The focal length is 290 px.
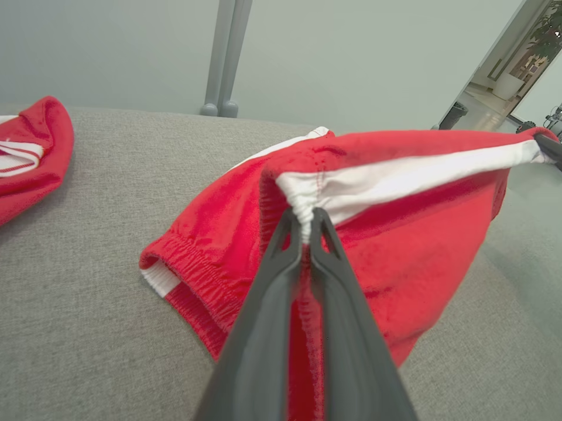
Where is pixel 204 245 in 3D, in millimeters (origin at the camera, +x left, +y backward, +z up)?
(45, -171, -20)

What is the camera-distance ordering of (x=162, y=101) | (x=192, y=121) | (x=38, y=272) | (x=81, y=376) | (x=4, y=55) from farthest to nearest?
(x=162, y=101), (x=4, y=55), (x=192, y=121), (x=38, y=272), (x=81, y=376)

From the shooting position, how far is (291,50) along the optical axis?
634 mm

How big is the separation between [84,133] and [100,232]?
0.398 ft

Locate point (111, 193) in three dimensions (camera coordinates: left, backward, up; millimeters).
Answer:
(120, -206, 12)

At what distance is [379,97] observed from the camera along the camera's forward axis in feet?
2.84

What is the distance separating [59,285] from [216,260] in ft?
0.27

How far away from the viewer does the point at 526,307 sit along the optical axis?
0.875ft

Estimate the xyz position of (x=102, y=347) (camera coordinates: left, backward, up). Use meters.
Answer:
(0.085, -0.140, -0.066)

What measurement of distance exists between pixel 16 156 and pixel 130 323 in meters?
0.13

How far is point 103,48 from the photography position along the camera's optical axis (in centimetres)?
46.8

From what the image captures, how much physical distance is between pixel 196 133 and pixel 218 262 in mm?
189

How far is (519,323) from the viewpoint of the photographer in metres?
0.25

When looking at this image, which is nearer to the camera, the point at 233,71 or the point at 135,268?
the point at 135,268

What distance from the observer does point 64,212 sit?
0.18 m

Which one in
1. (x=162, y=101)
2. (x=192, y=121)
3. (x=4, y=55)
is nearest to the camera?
(x=192, y=121)

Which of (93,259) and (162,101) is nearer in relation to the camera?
(93,259)

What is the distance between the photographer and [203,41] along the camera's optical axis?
1.746ft

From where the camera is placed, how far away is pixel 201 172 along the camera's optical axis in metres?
0.25

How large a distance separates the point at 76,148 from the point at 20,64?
35.9 centimetres

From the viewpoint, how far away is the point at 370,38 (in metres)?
0.70

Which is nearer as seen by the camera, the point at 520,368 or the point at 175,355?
the point at 175,355

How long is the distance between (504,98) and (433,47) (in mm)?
4293
